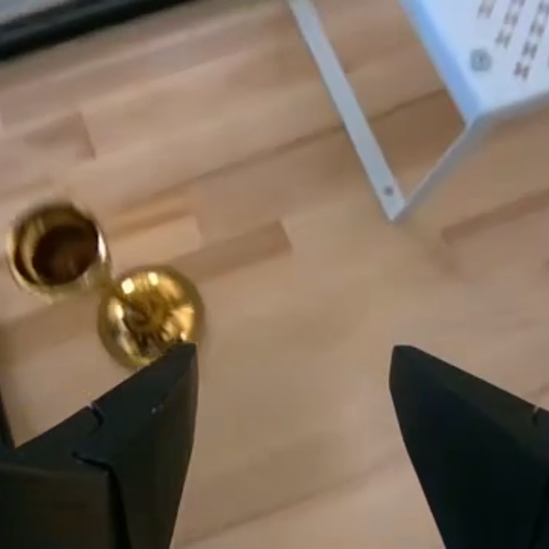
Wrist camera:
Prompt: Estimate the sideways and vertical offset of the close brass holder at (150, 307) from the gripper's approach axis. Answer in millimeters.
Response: left: 74 millimeters / down: 67 millimeters

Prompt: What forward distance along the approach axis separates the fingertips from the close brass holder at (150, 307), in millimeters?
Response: approx. 189 millimeters

